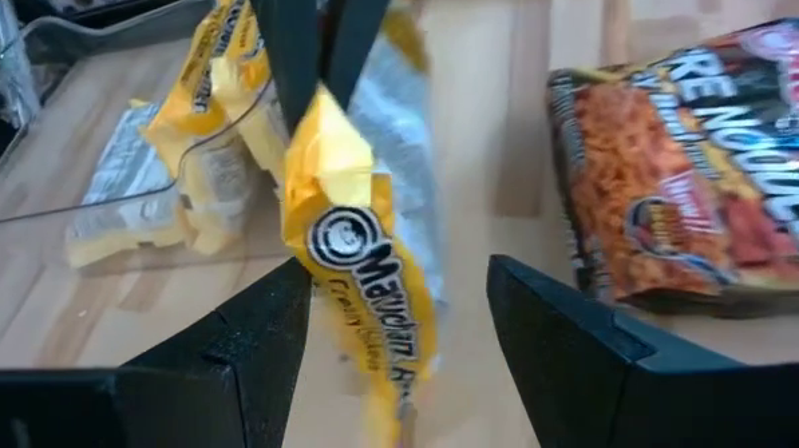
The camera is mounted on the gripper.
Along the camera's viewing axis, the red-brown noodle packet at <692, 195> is 15.9 cm out.
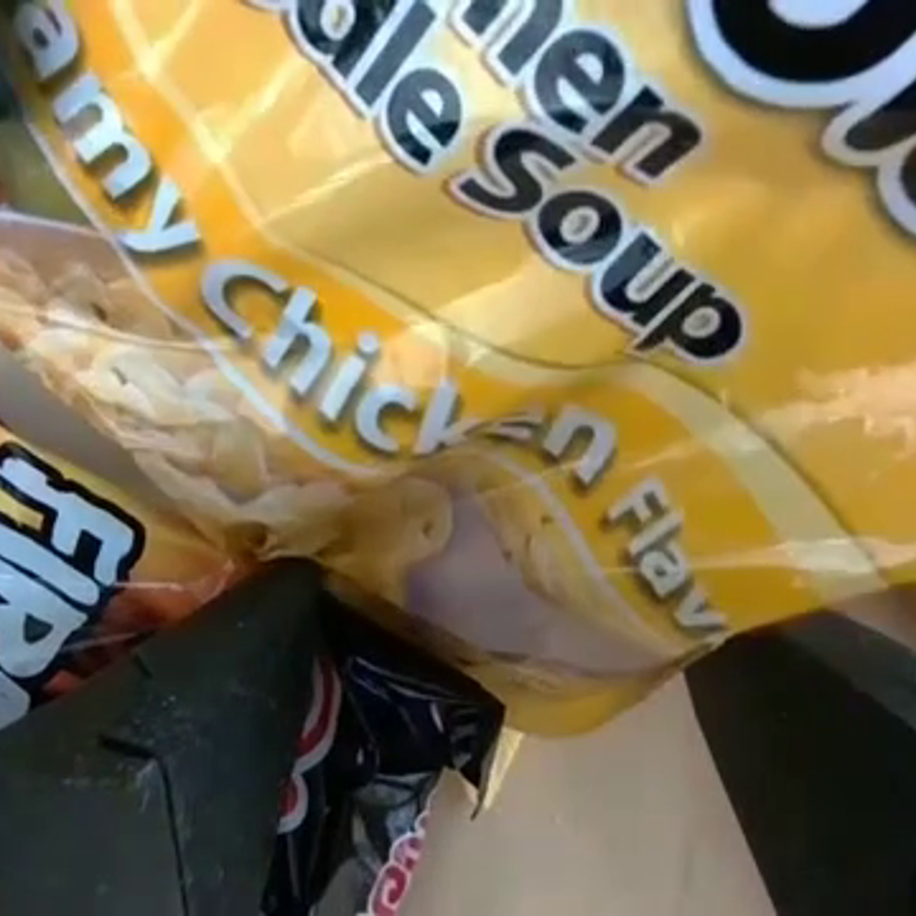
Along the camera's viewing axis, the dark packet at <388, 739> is 10.1 cm out.
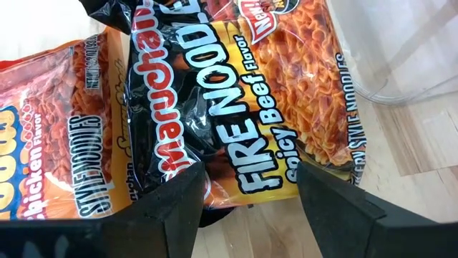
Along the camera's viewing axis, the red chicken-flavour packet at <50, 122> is 11.2 cm out.
